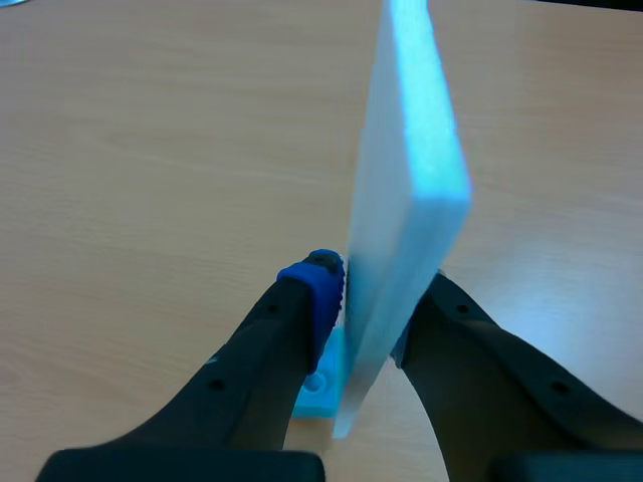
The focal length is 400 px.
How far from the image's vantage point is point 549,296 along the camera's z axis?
0.206 metres

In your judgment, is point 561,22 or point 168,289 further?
point 561,22

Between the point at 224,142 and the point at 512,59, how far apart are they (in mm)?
248

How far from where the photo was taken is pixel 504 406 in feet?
0.279

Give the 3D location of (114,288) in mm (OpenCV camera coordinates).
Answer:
(-107, 20, 199)

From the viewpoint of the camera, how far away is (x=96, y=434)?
0.533 feet

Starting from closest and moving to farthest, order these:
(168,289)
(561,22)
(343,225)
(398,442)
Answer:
(398,442)
(168,289)
(343,225)
(561,22)

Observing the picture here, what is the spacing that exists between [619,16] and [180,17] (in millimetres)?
409

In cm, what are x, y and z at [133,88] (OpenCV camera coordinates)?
(-14.0, -11.7, 28.7)

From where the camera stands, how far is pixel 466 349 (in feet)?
0.326

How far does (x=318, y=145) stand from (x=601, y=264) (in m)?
0.181

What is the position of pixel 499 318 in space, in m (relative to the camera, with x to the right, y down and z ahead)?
(0.088, 0.035, 0.197)

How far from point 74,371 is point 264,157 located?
0.512 ft

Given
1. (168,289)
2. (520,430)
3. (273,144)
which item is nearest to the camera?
(520,430)

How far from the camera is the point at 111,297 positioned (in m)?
0.196

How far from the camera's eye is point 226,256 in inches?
8.34

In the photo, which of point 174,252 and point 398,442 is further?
point 174,252

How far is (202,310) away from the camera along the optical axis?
0.637 ft

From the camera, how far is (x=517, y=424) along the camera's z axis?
81 mm

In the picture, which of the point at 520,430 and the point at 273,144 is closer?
the point at 520,430

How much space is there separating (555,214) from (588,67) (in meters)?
0.176

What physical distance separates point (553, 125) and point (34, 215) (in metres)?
0.342

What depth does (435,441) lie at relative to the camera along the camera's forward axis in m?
0.166
